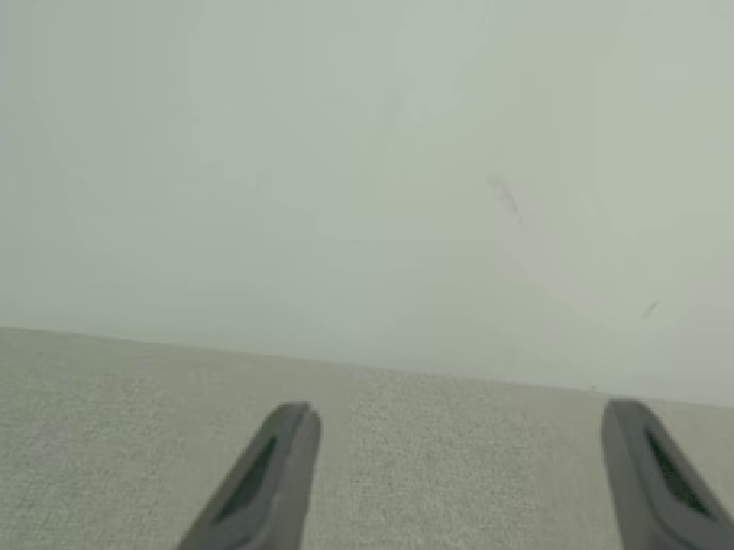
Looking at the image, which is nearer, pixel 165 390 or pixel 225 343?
pixel 165 390

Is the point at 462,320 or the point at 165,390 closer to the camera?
the point at 165,390

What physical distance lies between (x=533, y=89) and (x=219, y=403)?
0.353 meters

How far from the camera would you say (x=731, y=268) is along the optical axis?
621mm

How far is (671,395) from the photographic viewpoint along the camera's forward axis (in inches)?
26.31

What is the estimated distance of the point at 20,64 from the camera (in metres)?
0.554

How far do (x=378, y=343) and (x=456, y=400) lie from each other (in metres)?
0.245

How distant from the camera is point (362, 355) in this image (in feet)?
2.107

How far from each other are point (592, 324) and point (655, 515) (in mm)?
588

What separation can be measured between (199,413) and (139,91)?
30.3 cm

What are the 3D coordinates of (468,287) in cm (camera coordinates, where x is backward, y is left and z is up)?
(-62.2, -8.8, -1.1)

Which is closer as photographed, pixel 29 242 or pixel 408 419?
pixel 408 419

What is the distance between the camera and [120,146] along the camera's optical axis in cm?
57.5

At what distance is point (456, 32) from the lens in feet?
1.791

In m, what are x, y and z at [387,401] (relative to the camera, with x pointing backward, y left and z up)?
(-0.388, -0.011, -0.069)

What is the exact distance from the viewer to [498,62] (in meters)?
0.554

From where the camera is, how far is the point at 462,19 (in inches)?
21.34

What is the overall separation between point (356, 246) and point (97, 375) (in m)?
0.269

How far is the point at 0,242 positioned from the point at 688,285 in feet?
1.923

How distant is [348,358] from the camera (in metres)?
0.643

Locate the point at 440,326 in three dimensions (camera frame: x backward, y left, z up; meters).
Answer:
(-0.636, -0.065, -0.046)
